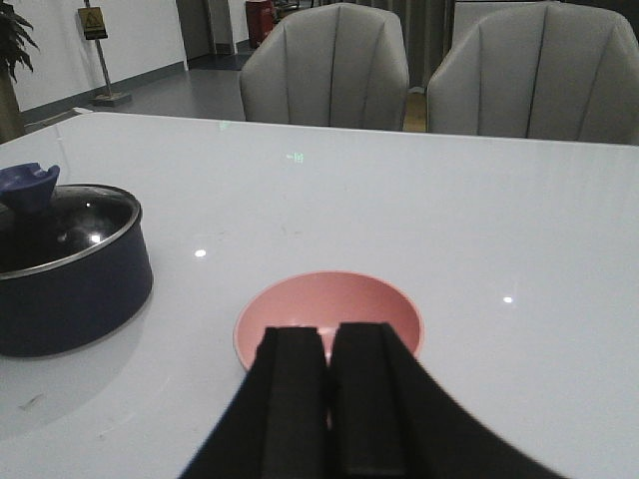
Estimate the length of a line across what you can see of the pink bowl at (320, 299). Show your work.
Real size ~ 13.0 cm
Edge pixels: (237, 324), (415, 308)
Size in the image = sqrt((415 - 237)**2 + (324 - 308)**2) = 179 px
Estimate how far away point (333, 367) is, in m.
0.095
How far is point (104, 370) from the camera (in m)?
0.400
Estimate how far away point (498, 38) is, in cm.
116.7
